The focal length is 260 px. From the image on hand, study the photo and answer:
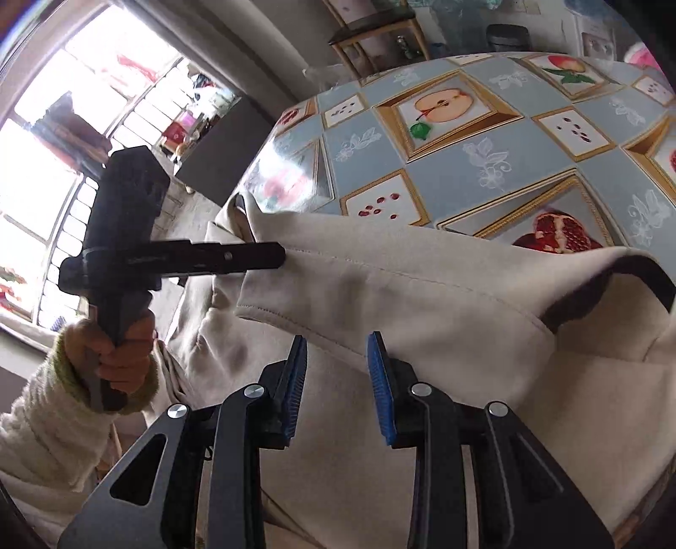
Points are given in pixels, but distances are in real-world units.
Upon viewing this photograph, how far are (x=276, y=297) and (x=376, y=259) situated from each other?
2.90 inches

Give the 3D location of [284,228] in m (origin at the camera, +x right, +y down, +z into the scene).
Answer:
(-0.041, -0.040, 0.199)

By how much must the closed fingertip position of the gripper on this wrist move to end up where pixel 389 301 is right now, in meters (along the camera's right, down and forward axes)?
(0.028, -0.024, 0.013)

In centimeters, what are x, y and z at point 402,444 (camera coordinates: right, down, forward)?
(2.0, 5.0, 6.6)

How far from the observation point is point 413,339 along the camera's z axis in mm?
130

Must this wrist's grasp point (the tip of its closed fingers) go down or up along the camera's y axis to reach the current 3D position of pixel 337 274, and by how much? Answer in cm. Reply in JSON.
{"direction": "up", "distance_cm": 3.9}

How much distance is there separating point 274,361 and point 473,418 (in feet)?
0.51

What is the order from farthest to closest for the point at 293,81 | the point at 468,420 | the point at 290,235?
the point at 293,81
the point at 290,235
the point at 468,420

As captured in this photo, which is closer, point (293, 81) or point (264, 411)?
point (264, 411)

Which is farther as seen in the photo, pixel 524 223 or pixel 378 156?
pixel 378 156

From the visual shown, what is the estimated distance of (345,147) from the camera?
0.27 metres

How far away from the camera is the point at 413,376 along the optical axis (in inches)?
3.46

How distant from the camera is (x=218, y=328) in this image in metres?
0.23

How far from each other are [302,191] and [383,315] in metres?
0.19

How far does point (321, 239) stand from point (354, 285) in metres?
0.05

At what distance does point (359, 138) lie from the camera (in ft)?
0.88

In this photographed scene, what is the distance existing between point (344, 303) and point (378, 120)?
0.23 meters

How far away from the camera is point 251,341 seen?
212 mm

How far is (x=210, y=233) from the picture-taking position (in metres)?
0.31

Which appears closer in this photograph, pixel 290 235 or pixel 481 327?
pixel 481 327

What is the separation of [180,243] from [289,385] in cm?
10.5

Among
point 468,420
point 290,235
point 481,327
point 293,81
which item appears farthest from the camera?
point 293,81

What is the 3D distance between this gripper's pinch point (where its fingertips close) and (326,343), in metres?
0.03

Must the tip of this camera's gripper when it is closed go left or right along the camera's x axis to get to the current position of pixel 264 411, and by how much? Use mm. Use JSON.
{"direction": "left", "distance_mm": 24}

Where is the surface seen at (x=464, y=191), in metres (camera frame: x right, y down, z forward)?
(0.099, -0.069, 0.178)

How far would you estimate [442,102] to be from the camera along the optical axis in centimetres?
22.4

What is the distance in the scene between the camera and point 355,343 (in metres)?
0.15
